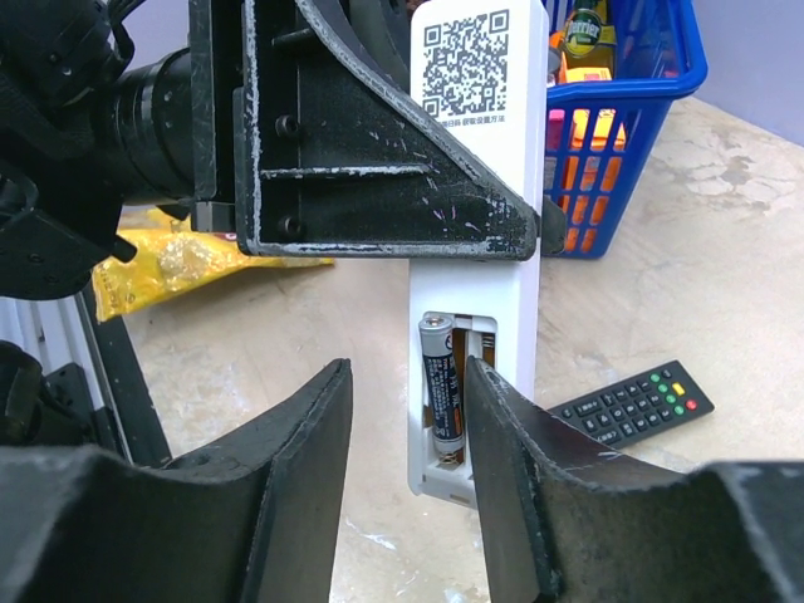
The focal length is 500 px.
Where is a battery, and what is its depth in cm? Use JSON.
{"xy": [436, 327], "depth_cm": 13.9}
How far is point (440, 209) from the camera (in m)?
0.134
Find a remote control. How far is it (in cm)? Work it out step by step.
Pixel: (657, 401)
Opposite edges: (621, 382), (644, 439)
Apparent span = sqrt((644 - 621)^2 + (439 - 382)^2) = 61 px
Real span ≈ 4.6 cm
Distance = focal length * real span / apparent span = 500 * 4.6 / 61 = 37.7 cm
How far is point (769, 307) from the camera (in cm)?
42.3
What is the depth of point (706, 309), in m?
0.431
